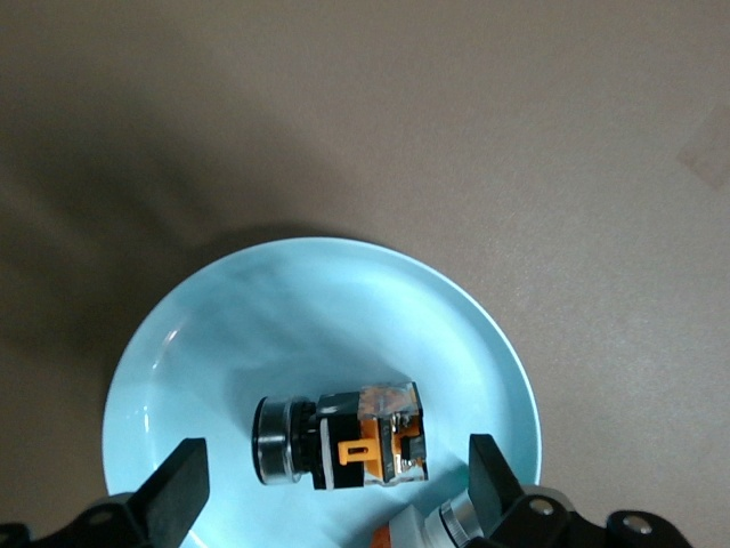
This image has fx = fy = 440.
**Question:** Current distance from fingertips to the blue plate located at (331, 308)?
A: 5.7 cm B: 8.4 cm
**Answer:** A

**Question:** What depth would a depth sensor at the camera report for the orange switch located at (342, 440)?
A: 16.9 cm B: 37.1 cm
**Answer:** A

